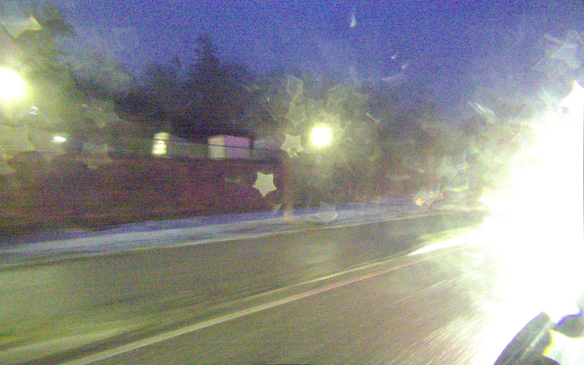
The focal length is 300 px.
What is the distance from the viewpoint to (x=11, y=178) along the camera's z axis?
39.2 ft

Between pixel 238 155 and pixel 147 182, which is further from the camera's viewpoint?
pixel 238 155

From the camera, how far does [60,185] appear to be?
43.5ft

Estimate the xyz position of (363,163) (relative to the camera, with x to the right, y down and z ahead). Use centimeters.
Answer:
(824, -161, 3311)

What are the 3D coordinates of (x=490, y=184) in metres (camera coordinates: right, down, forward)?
(22.13, 0.61, 33.09)

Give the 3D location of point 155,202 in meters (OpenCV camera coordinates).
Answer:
(-7.33, 1.22, 16.70)

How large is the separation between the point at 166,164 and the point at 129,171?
7.15 feet

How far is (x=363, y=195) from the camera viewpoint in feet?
93.5

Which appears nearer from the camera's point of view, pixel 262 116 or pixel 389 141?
pixel 262 116

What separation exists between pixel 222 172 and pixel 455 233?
1554 cm

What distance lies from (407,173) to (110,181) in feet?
87.4

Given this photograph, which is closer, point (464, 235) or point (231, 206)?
point (464, 235)

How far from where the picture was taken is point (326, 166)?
1220 inches

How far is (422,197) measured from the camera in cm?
2817

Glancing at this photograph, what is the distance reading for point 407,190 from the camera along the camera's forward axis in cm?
2923

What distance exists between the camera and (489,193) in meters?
30.6

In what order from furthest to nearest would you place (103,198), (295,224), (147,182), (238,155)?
(238,155), (147,182), (103,198), (295,224)

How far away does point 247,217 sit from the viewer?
1526 centimetres

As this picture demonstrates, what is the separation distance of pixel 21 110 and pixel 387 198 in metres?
35.9

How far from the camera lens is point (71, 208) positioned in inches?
531

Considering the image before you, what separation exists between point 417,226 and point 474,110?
21354 mm

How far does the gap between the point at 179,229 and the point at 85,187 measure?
6.79 meters

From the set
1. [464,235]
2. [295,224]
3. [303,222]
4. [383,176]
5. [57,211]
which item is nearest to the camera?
[464,235]
